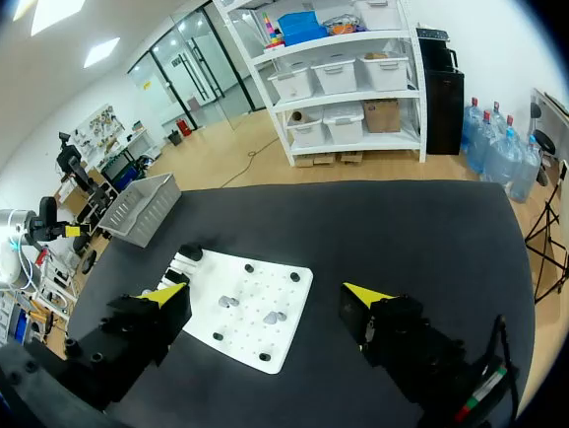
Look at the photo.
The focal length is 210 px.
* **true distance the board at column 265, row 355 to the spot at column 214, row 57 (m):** 3.94
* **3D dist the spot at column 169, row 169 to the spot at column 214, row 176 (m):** 1.36
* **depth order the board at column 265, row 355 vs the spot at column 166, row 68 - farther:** spot at column 166, row 68
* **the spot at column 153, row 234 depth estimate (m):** 0.51
